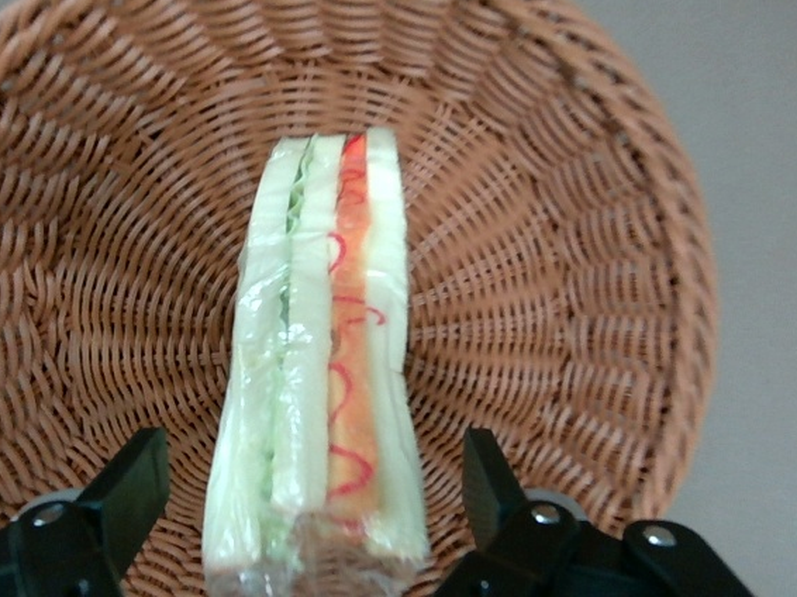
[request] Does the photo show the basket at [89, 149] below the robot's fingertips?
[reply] No.
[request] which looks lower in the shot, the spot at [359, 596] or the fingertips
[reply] The spot at [359, 596] is lower in the shot.
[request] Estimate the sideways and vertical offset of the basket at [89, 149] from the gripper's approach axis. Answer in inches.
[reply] Move 3.7 inches to the left and 3.5 inches up.
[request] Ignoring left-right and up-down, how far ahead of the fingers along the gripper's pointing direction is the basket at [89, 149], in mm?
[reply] About 66 millimetres along the axis.
